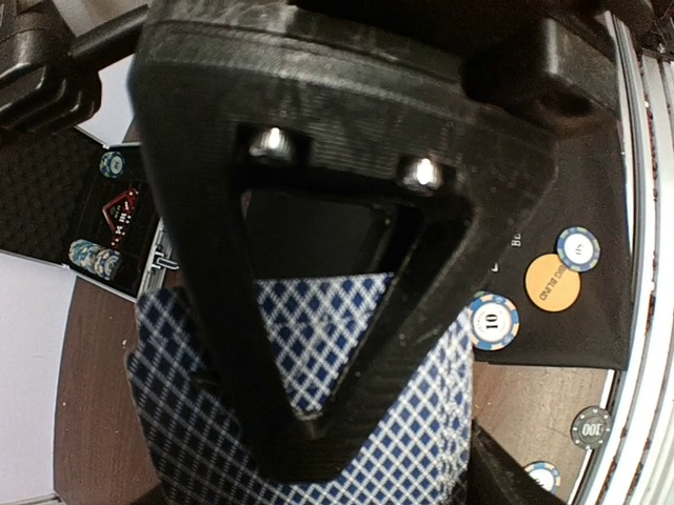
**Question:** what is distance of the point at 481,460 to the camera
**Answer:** 0.072 m

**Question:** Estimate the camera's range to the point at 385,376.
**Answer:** 0.062 m

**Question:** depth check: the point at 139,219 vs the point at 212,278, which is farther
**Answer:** the point at 139,219

